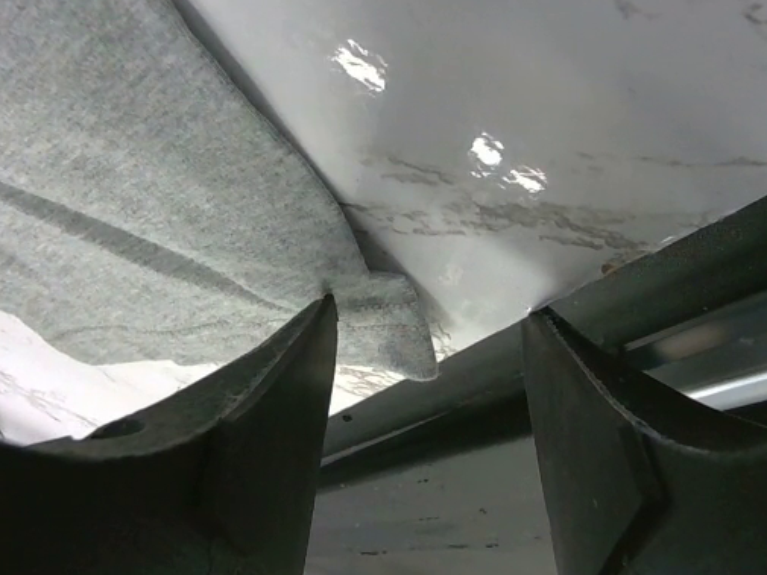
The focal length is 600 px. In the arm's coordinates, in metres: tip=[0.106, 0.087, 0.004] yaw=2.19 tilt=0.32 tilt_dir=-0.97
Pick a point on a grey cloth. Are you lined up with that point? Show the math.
Grey cloth: pixel (135, 214)
Spot straight below the gripper: (426, 310)
Gap right in the picture: about -0.073 m
Gap up in the picture: about 0.019 m
Picture right, in the arm's axes = (cos(yaw), sin(yaw)) = (cos(2.19), sin(2.19)) = (-0.580, 0.814)
Picture up, in the arm's axes = (-sin(yaw), cos(yaw)) = (-0.814, -0.580)
Move = gap right * picture right + gap up * picture up = -0.073 * (-0.580, 0.814) + 0.019 * (-0.814, -0.580) = (0.027, -0.070) m
New position = tip + move = (0.106, 0.087) + (0.027, -0.070) = (0.133, 0.017) m
Distance to move = sqrt(0.027^2 + (-0.070)^2) = 0.075 m
Lined up (within 0.02 m)? 0.075 >= 0.02, so no
